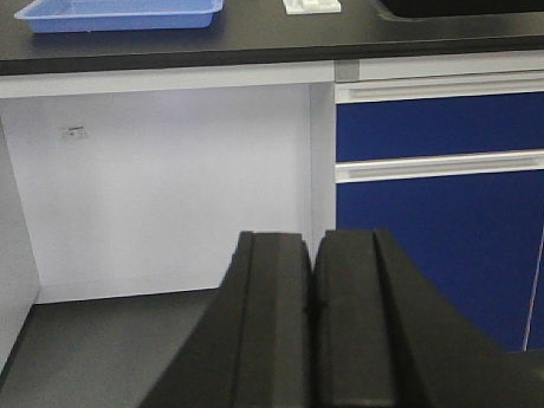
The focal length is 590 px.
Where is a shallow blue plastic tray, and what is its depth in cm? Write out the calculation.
Location: (45, 14)
Endpoints: (21, 10), (222, 4)
Size in pixels = √((222 − 21)² + (10 − 4)²) = 201 px
Real size ≈ 32.9 cm
Distance = focal length × real size ÷ size in pixels = 590 × 32.9 ÷ 201 = 96.6 cm
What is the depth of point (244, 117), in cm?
132.1
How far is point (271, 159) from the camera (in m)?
1.366
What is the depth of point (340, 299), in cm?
9.3
